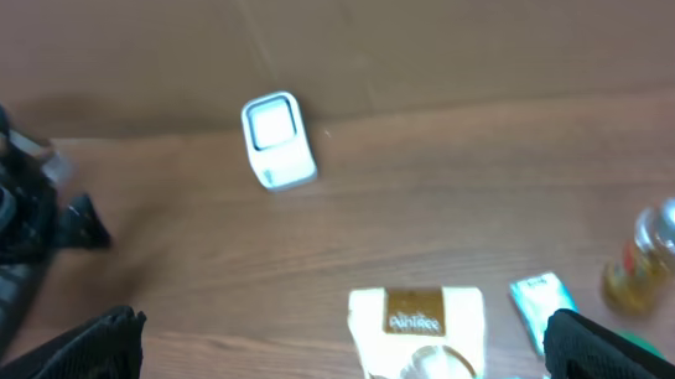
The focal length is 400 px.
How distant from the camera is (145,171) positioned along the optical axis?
0.763 m

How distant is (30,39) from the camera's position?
661mm

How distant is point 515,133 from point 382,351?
370 millimetres

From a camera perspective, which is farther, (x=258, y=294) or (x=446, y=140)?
(x=446, y=140)

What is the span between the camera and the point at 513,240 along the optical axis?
0.493m

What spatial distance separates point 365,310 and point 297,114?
30.8 centimetres

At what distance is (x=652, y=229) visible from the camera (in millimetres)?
323

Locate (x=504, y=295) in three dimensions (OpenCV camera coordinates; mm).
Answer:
(194, 123, 459)

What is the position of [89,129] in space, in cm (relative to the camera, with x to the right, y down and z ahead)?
(-51.1, -12.4, 84.2)

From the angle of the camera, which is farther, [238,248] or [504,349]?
[238,248]

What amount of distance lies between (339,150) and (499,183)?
0.254 meters

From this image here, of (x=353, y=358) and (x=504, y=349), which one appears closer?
(x=504, y=349)

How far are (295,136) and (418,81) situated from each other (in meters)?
0.208

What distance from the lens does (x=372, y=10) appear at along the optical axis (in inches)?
20.79

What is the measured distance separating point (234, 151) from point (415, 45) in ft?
1.194

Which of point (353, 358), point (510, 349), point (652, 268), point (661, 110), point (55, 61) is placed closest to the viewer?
point (652, 268)

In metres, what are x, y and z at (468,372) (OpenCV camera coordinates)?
(0.137, 0.190, 0.415)

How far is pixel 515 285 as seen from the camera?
439 mm

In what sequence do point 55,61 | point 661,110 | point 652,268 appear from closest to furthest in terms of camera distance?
1. point 652,268
2. point 661,110
3. point 55,61

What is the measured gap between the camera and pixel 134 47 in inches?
25.34

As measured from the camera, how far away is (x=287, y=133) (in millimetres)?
610

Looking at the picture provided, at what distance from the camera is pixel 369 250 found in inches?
21.30

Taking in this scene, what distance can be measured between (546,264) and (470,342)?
13.3 cm
